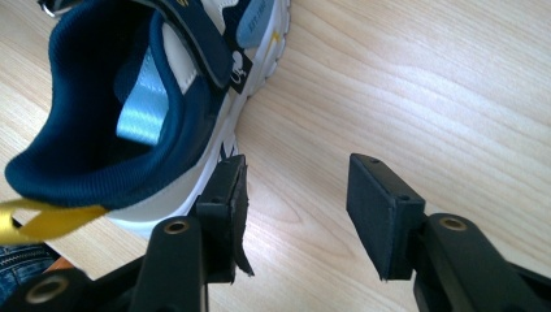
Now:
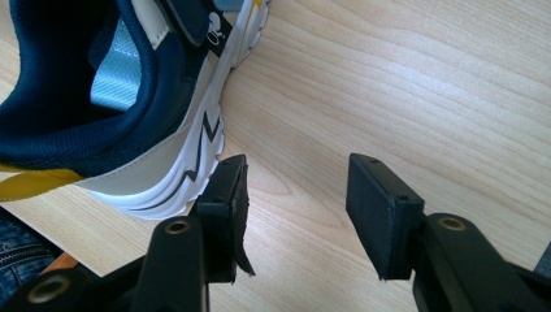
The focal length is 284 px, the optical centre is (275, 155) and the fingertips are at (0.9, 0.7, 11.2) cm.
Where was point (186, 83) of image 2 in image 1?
[208, 120]
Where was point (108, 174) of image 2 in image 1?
[133, 207]
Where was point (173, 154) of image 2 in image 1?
[191, 183]
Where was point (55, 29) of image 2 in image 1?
[86, 65]
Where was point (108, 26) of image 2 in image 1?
[134, 60]
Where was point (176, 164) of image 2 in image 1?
[193, 192]
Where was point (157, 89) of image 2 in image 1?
[183, 129]
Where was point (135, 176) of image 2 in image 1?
[157, 206]
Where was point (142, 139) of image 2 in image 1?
[165, 176]
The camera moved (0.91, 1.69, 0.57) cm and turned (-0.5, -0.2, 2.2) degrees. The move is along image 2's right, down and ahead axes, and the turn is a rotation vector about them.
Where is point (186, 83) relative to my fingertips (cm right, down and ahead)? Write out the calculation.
In image 1: (208, 120)
Lens distortion: small
With the camera's turn undone = (208, 120) rotated by (0.5, 0.2, -2.2) degrees = (208, 120)
Parallax in y = 120 - 83 = 37 px
Pixels from centre = 120 - 155 = -35 px
Depth = (focal length * move down - pixels from centre * move ahead) / parallax = (284 * 1.69 - (-35) * 0.57) / 37 = (479.96 - (-19.95)) / 37 = 499.91 / 37 = 13.5 cm
Right of the camera = (x - centre x) * depth / focal length = (186 - 275) * 13.5 / 284 = -4.2 cm
Down from the camera = (y - centre y) * depth / focal length = (83 - 155) * 13.5 / 284 = -3.4 cm
Offset = (right, down, depth) - fingertips = (-4.2, -3.4, 13.5) - (0.9, 0.7, 11.2) = (-5.1, -4.1, 2.3) cm
Between the fingers? no
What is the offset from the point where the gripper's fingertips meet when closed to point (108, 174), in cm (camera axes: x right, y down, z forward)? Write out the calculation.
In image 1: (133, 207)
Lens distortion: small
With the camera's turn undone = (133, 207) rotated by (0.5, 0.2, -2.2) degrees = (137, 210)
Parallax in y = 210 - 174 = 36 px
Pixels from centre = 210 - 155 = 55 px
Depth = (focal length * move down - pixels from centre * move ahead) / parallax = (284 * 1.69 - 55 * 0.57) / 36 = (479.96 - 31.35) / 36 = 448.61 / 36 = 12.5 cm
Right of the camera = (x - centre x) * depth / focal length = (108 - 275) * 12.5 / 284 = -7.4 cm
Down from the camera = (y - centre y) * depth / focal length = (174 - 155) * 12.5 / 284 = 0.8 cm
Offset = (right, down, depth) - fingertips = (-7.4, 0.8, 12.5) - (0.9, 0.7, 11.2) = (-8.3, 0.1, 1.3) cm
Between the fingers? no
